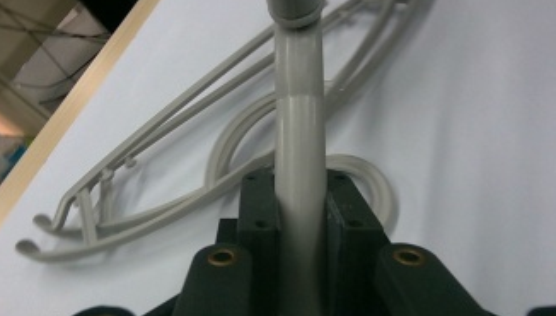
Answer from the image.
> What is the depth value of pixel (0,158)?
about 1657 millimeters
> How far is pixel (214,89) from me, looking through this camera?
about 355 millimeters
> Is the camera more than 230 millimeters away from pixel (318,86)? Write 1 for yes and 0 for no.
0
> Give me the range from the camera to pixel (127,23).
about 564 millimeters
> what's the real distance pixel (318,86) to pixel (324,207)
about 34 millimeters
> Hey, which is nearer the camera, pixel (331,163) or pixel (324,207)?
pixel (324,207)
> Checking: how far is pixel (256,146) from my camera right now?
about 293 millimeters
